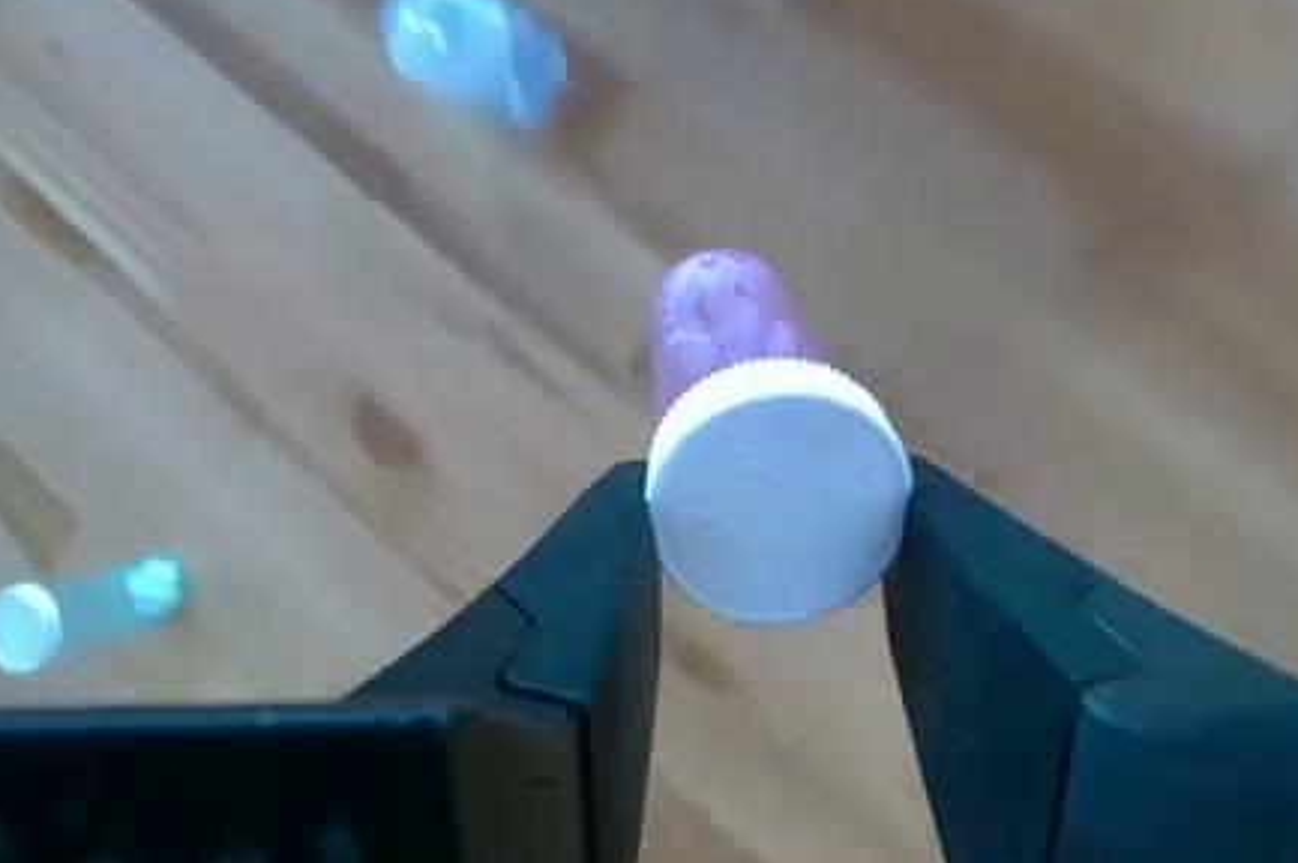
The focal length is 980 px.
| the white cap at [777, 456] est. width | 2.6 centimetres |
